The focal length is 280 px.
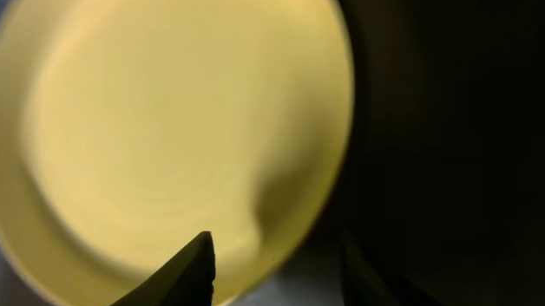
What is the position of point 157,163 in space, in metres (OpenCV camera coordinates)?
(-0.056, 0.005, 0.138)

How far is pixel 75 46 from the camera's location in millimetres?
149

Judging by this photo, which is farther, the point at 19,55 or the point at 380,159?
the point at 19,55

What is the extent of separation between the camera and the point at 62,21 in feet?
0.481

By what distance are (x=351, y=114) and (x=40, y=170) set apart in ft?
0.541

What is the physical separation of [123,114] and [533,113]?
0.176 metres

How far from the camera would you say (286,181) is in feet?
0.402

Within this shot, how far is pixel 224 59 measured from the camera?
0.130 meters

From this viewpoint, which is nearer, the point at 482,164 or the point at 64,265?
the point at 482,164

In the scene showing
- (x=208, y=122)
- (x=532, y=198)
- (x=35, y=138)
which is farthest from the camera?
(x=35, y=138)

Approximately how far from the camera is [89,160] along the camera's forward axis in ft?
0.484

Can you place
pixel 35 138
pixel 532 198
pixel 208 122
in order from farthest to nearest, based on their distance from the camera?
pixel 35 138 → pixel 208 122 → pixel 532 198

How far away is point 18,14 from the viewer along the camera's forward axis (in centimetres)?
14.2

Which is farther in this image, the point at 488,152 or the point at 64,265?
the point at 64,265

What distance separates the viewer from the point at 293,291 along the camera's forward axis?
116mm

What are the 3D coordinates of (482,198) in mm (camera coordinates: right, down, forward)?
(77, 17, 103)

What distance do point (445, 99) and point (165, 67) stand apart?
125 millimetres

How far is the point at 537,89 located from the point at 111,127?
0.185 meters

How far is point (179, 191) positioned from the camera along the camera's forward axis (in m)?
0.134

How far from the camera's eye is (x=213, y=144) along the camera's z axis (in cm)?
13.1

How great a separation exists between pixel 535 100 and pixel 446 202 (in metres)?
0.048

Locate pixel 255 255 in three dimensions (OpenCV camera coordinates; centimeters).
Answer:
(-0.7, 4.4, 12.2)

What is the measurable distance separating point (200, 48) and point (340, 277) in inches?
4.68
